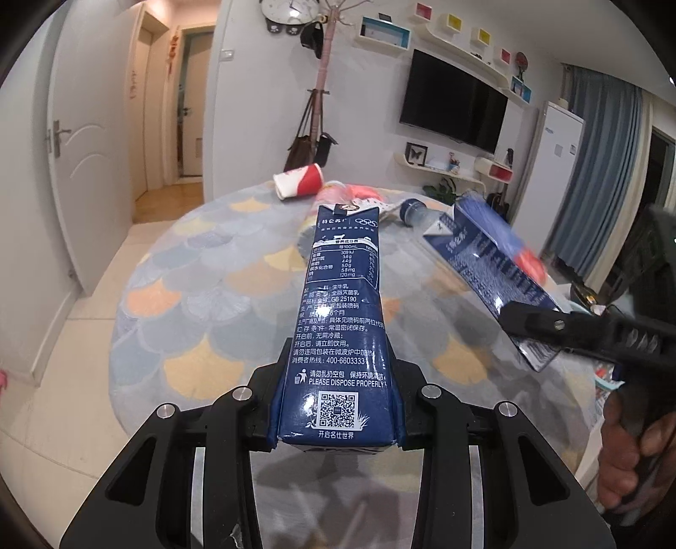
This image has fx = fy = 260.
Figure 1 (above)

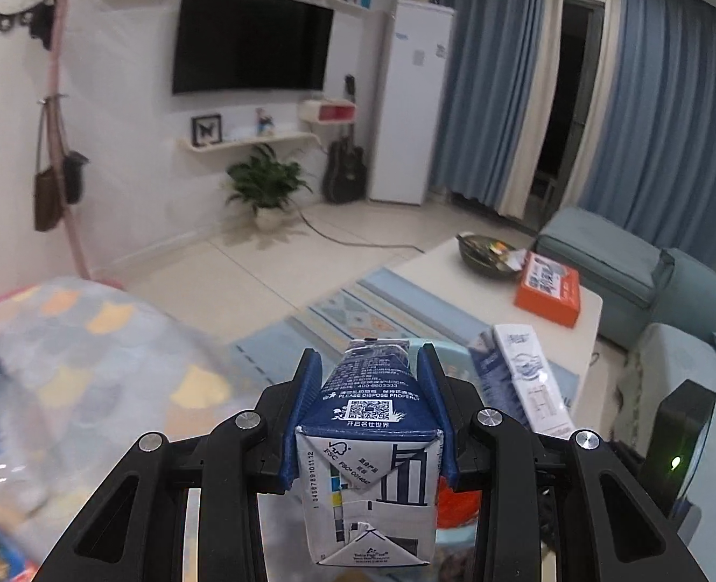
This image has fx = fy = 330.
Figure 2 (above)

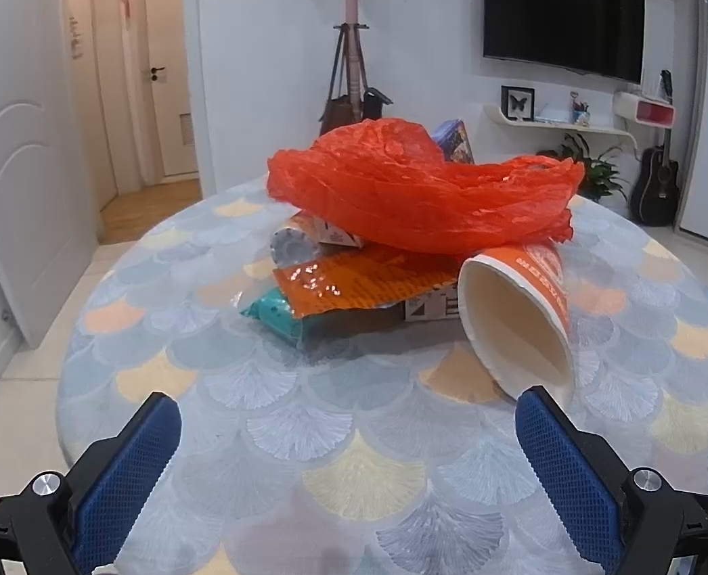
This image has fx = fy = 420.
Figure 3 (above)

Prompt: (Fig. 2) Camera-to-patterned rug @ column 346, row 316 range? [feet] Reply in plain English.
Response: It's roughly 3 feet from the lens.

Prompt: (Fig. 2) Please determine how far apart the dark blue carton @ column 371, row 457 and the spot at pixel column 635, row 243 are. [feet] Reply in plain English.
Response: I'd say 8 feet.

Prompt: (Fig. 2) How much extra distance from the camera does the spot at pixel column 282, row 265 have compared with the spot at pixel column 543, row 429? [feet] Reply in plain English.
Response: I'd say 5 feet.

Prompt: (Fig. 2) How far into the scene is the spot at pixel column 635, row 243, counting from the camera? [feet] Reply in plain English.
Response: Estimated at 5 feet.

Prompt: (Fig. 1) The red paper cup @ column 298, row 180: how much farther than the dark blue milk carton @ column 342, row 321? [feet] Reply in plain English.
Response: It's 1 foot deeper.

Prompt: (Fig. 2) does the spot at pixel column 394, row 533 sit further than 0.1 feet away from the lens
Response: Yes.

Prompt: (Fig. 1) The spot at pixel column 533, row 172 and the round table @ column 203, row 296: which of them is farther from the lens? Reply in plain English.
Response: Farther: the spot at pixel column 533, row 172

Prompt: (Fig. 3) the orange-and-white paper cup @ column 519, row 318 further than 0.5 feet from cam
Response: Yes.

